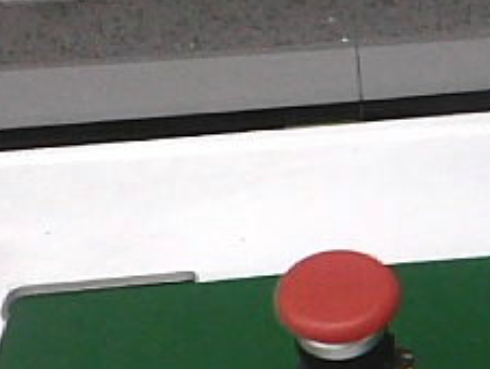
Prompt: how wide would u say the red-capped button at pixel x=337, y=296 is
I need it in cm. Answer in a sentence.
Response: The red-capped button at pixel x=337, y=296 measures 3.9 centimeters across.

